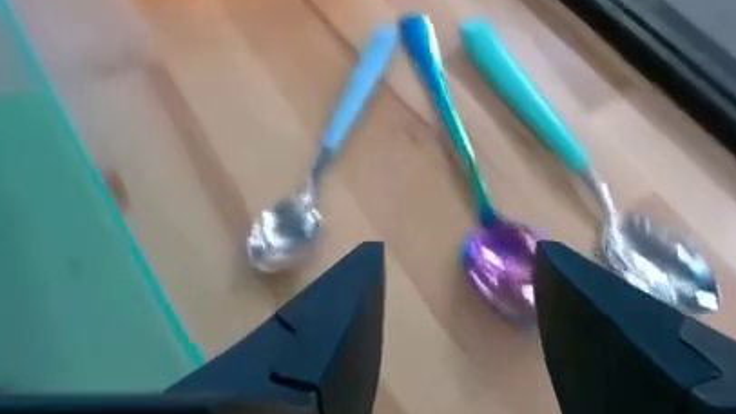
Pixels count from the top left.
| the surface at <517, 273> depth estimate | 0.236 m |
| the purple-headed spoon at pixel <503, 258> depth estimate | 0.245 m |
| the surface at <62, 242> depth estimate | 0.272 m |
| the surface at <497, 171> depth estimate | 0.291 m |
| the surface at <682, 253> depth estimate | 0.247 m |
